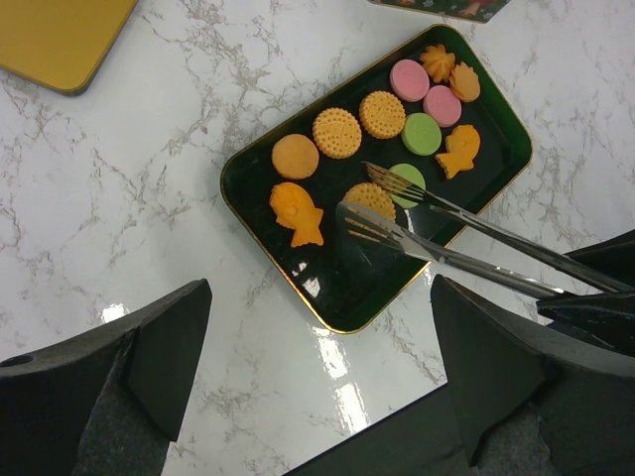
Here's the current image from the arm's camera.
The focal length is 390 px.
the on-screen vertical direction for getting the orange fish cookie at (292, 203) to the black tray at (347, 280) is down
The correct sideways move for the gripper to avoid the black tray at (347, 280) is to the left.
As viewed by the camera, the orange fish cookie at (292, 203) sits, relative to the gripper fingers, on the left.
